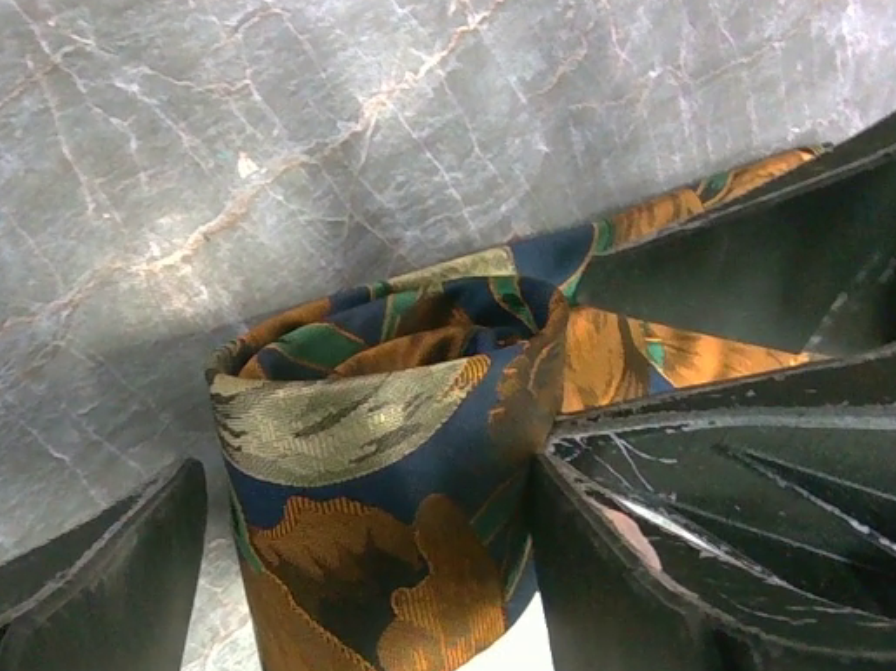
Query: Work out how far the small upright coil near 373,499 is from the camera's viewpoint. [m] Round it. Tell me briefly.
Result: Approximately 0.12 meters.
